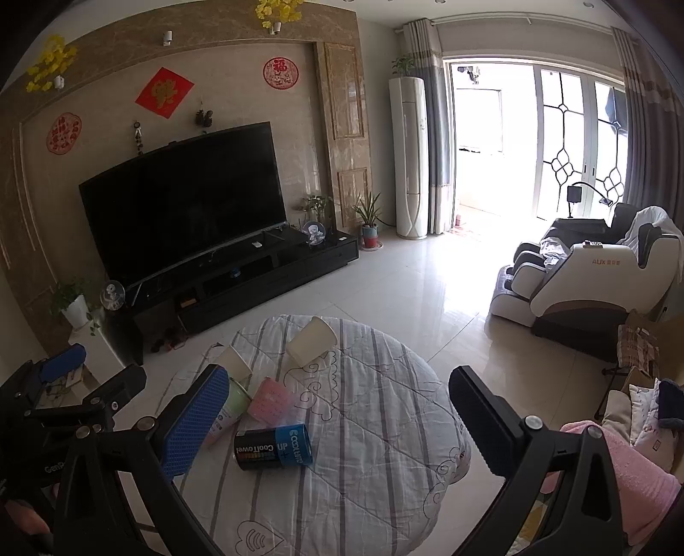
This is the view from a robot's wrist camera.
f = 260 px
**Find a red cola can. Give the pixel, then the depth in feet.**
not found

**Point to a black-and-blue CoolTowel can.**
272,446

**Camera distance of the spot at pixel 238,311 in feet?**
6.1

**Which of the two, the pink cup at 270,397 or the spot at pixel 205,361, is further from the camera?**
spot at pixel 205,361

